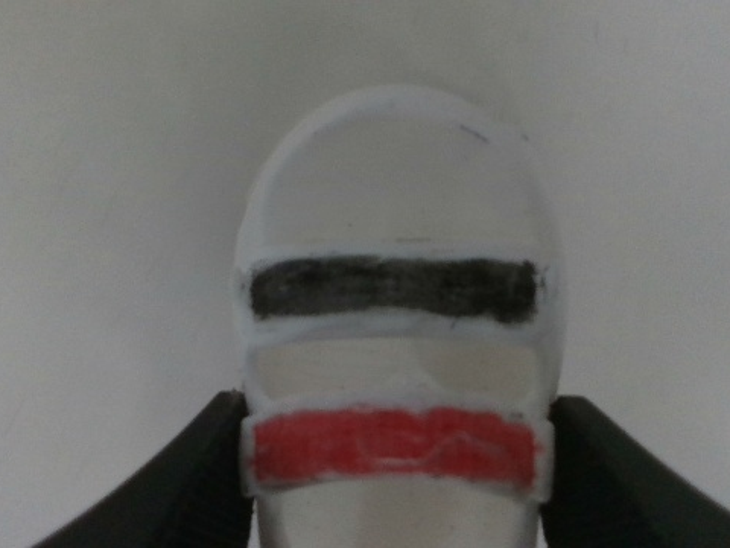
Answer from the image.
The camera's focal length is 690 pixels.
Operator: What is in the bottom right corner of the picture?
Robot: It is a dark, blurry gripper finger.
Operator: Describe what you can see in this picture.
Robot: A whitish object with a rounded top sits between two dark gripper fingers at the bottom of the view. It has a black band across its middle and a red band below that. The background is a plain, pale grey surface.
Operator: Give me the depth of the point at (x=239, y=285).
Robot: 104mm.
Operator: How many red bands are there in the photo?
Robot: One red band.
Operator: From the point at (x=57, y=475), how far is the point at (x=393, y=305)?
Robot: 103mm.
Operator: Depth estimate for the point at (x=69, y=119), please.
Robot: 139mm.
